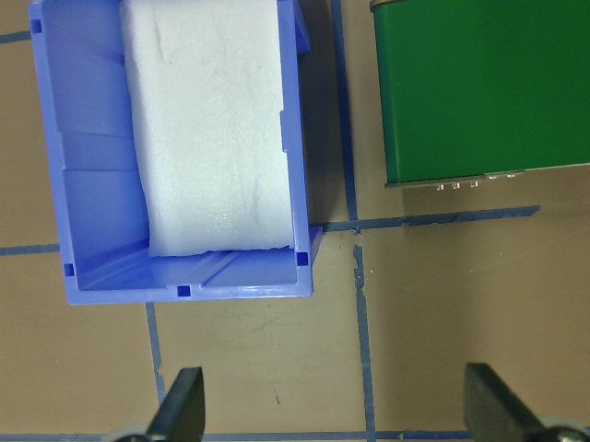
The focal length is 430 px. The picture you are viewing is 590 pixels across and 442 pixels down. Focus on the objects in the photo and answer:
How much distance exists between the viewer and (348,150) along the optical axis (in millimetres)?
440

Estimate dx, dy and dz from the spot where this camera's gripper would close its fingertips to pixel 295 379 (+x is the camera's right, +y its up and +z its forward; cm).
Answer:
(-1.5, -11.9, 31.8)

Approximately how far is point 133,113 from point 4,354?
34.5 cm

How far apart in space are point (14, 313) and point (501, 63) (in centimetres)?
58.4

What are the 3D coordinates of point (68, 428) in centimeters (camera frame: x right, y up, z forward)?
(-28.1, -25.3, 52.3)

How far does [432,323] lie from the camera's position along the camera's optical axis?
452 mm

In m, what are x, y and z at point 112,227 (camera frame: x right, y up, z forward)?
(-0.171, -0.005, 0.394)

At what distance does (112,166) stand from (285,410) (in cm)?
32.1

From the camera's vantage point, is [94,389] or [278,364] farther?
[94,389]

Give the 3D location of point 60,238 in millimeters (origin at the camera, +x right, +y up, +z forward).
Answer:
(-190, -13, 342)

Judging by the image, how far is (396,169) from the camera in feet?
1.208

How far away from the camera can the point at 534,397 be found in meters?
0.449

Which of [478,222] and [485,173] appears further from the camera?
[478,222]

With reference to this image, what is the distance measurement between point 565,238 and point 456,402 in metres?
0.206

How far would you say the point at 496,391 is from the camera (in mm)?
123

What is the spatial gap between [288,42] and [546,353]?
398mm

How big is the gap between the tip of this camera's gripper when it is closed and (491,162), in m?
0.270

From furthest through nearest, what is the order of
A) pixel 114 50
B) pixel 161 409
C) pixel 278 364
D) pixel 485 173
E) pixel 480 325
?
1. pixel 278 364
2. pixel 480 325
3. pixel 114 50
4. pixel 485 173
5. pixel 161 409

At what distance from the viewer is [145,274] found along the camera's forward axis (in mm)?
383

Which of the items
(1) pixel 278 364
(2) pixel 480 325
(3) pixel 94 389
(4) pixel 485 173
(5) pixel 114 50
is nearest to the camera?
(4) pixel 485 173

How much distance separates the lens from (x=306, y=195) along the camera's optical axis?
31.8cm

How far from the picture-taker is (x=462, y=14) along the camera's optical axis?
34.7 cm

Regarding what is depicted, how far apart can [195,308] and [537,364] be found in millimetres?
370

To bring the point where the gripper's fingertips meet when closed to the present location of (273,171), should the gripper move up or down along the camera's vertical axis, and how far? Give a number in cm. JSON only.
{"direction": "up", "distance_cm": 10.8}

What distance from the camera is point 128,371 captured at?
502mm

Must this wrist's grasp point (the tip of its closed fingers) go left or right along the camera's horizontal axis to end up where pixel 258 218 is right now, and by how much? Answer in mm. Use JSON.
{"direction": "left", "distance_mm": 51}
